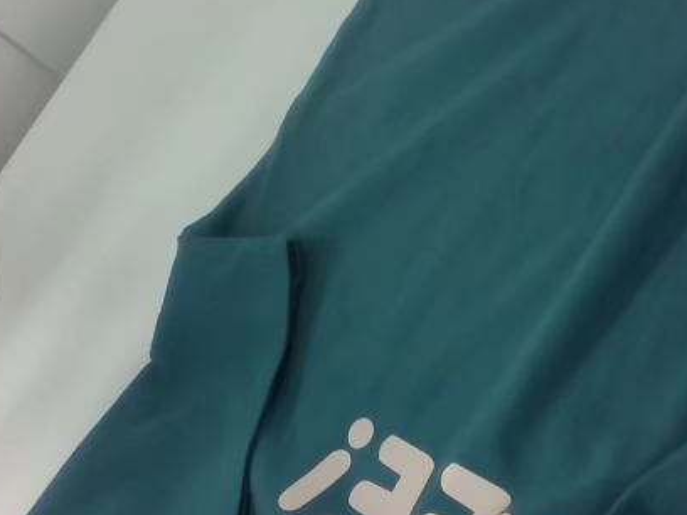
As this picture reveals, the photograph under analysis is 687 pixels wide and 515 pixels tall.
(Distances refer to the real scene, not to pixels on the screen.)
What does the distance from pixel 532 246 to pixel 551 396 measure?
0.224 feet

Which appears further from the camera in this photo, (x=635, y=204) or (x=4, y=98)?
(x=4, y=98)

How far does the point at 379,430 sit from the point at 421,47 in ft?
0.680

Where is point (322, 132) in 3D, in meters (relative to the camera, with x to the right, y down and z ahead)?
(-0.011, -0.067, 0.548)

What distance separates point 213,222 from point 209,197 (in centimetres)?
5.6

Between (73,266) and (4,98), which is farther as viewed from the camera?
(4,98)

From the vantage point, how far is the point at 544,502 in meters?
0.352

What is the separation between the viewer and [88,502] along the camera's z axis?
514 millimetres

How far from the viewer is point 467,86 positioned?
1.607 feet

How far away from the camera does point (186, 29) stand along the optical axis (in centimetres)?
72.3

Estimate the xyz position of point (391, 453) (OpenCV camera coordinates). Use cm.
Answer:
(2.0, 8.0, 41.5)

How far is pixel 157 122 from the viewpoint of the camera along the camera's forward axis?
68.6 centimetres

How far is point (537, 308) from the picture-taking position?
0.396m

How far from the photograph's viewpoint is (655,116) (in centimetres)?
40.1

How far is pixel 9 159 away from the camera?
885 millimetres

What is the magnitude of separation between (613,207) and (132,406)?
0.897 ft

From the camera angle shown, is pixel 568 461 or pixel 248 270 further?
pixel 248 270

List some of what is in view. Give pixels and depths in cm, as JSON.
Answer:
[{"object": "shirt", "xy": [623, 194], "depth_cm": 38.1}]
